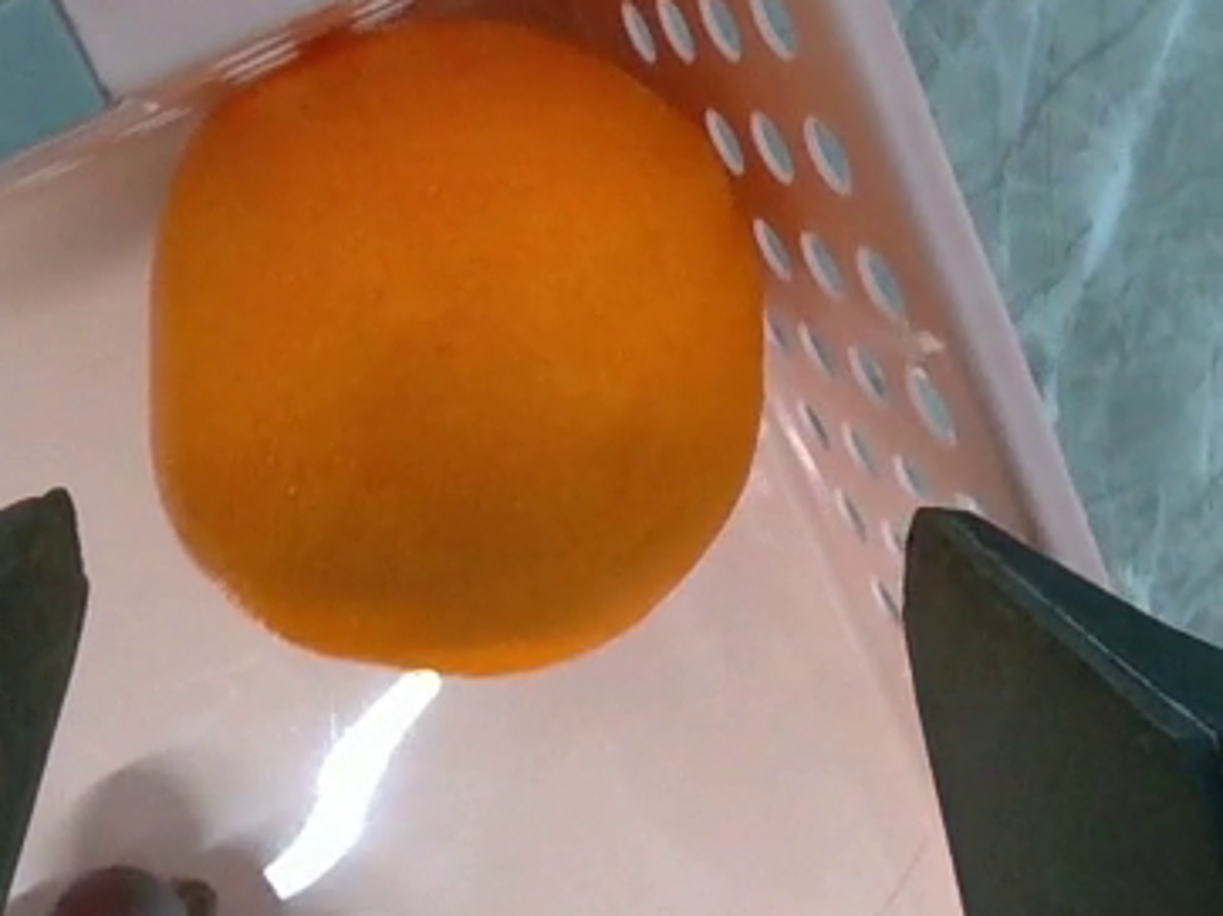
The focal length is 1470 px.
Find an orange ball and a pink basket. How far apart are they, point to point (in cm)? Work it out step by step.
Orange ball: pixel (457, 278), depth ≈ 13.9 cm
Pink basket: pixel (609, 850), depth ≈ 23.6 cm
Difference across the image ≈ 8.9 cm
Depth difference = 23.6 − 13.9 = 9.7 cm
Straight-line distance = √(difference across the image² + depth difference²) = √(8.9² + 9.7²) = 13.2 cm
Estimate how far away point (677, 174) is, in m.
0.152
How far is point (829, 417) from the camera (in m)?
0.195
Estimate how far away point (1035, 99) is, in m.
0.226
